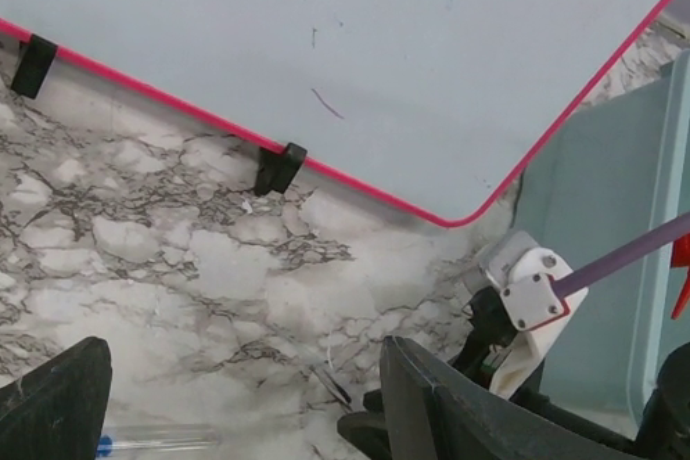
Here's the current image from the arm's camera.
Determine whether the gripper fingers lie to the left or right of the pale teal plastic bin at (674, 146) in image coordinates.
left
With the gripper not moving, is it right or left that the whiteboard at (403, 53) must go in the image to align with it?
left
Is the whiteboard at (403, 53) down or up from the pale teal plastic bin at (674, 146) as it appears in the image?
up
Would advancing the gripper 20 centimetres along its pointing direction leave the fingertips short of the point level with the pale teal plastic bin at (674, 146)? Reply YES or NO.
YES
